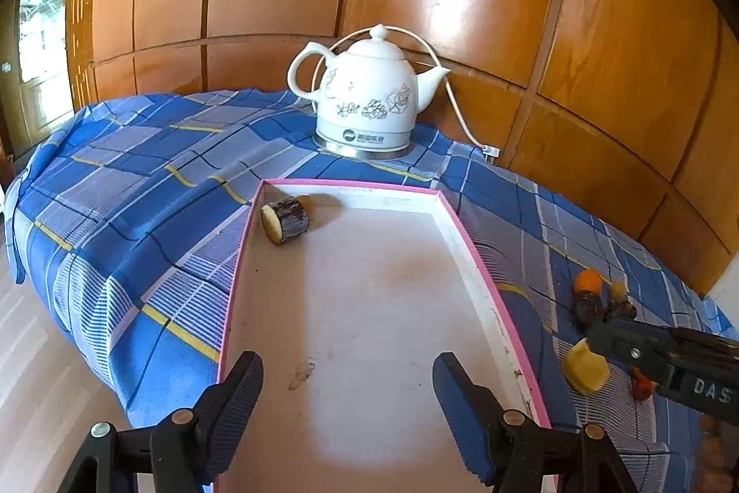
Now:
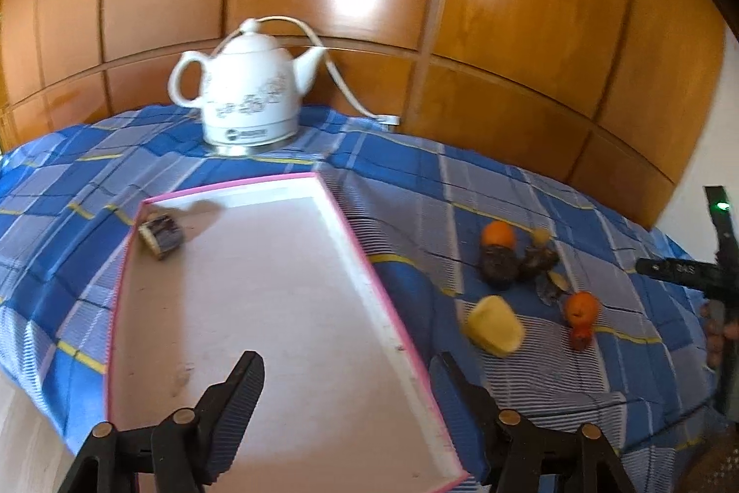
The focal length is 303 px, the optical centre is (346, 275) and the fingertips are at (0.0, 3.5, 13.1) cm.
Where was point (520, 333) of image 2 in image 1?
[605, 377]
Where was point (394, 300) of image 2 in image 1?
[516, 327]
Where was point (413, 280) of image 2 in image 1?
[526, 312]
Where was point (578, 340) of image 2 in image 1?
[641, 391]
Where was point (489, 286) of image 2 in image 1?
[576, 329]
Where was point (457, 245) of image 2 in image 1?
[553, 286]
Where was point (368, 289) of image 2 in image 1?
[493, 314]
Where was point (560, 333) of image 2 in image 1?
[627, 382]
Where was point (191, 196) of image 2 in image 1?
[311, 187]
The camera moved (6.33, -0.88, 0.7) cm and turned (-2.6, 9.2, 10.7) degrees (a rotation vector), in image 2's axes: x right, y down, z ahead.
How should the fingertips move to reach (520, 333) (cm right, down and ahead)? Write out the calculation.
Same point in image 1: (605, 377)
Lens distortion: too large to triangulate
Depth by eye ≈ 19.7 cm
Right of the camera ≈ 13.1 cm
Down from the camera ≈ 4.4 cm
From the fingertips = (right, down, depth) - fingertips = (13.1, 4.4, 19.7) - (0.0, 3.5, 13.1) = (13.1, 0.9, 6.6) cm
Would the fingertips close on that exact spot? no
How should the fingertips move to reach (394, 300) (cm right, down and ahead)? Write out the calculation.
Same point in image 1: (516, 327)
Lens distortion: too large to triangulate
Depth by eye ≈ 22.1 cm
Right of the camera = (x - centre x) · depth / focal length = (394 - 346) · 22.1 / 303 = 3.5 cm
Down from the camera = (y - centre y) · depth / focal length = (300 - 275) · 22.1 / 303 = 1.8 cm
From the fingertips = (right, down, depth) - fingertips = (3.5, 1.8, 22.1) - (0.0, 3.5, 13.1) = (3.5, -1.7, 9.0) cm
Would the fingertips close on that exact spot? no
